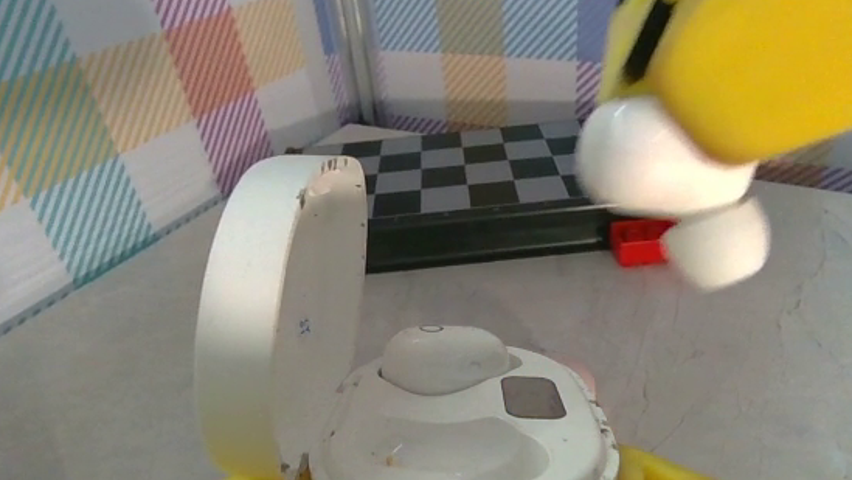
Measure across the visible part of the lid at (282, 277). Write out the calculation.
Real size ≈ 3.6 cm
Edges: (258, 477), (298, 155)
Size in the image = √((298 - 258)² + (477 - 155)²) = 324 px
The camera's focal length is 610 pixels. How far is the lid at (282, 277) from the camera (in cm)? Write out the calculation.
Depth = focal length · real size / size in the image = 610 · 3.6 / 324 = 6.8 cm
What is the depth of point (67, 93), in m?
0.503
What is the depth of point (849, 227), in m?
0.491
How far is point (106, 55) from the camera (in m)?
0.526
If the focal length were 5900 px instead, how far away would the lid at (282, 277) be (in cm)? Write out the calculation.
Depth = focal length · real size / size in the image = 5900 · 3.6 / 324 = 65.6 cm
